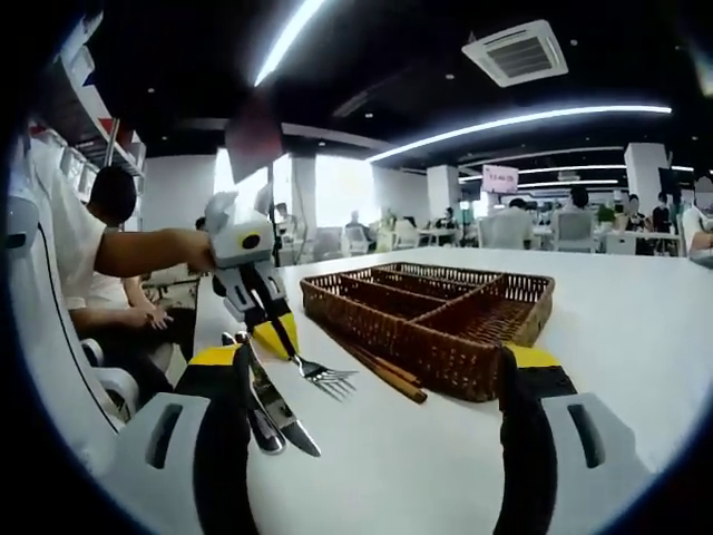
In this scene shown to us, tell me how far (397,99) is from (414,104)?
0.31 m

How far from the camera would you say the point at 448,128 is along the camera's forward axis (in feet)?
12.78

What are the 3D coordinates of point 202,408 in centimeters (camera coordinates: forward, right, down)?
(12.3, -14.0, 13.5)

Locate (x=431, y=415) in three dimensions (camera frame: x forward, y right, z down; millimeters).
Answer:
(137, 45, 123)

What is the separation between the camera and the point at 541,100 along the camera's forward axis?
224.6 cm

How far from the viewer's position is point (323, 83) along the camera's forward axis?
8.713ft

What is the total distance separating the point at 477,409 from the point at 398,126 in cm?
476.8

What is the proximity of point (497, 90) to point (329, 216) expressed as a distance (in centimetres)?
394.7

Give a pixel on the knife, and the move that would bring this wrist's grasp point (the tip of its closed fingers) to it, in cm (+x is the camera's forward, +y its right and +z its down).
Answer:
(279, 409), offset (1.5, -8.3, 7.2)

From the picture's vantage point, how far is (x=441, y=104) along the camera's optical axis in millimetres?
3153

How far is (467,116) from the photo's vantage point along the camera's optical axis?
3.41 m

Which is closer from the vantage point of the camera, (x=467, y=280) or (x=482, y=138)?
(x=467, y=280)

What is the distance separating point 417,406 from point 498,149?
5.64 m

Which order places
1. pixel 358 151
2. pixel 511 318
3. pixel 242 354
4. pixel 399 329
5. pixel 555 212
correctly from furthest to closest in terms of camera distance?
pixel 358 151
pixel 555 212
pixel 511 318
pixel 399 329
pixel 242 354

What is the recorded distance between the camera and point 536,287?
1.000 feet

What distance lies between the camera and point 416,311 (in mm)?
300

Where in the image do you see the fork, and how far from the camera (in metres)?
(323, 377), 0.196 metres

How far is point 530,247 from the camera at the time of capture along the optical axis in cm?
194.1

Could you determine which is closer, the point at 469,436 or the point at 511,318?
the point at 469,436

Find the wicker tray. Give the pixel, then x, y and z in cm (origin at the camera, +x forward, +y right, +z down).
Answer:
(490, 334), at (24.2, 14.4, 10.5)
